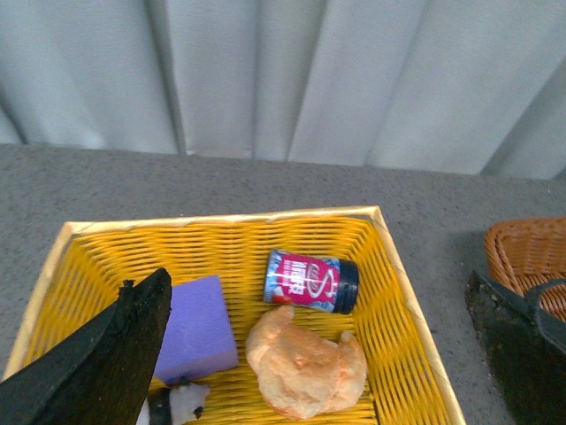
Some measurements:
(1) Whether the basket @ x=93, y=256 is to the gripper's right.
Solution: no
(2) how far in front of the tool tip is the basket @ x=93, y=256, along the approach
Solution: About 16.5 cm along the axis.
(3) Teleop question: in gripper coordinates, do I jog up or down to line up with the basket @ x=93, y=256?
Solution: You'd move down.
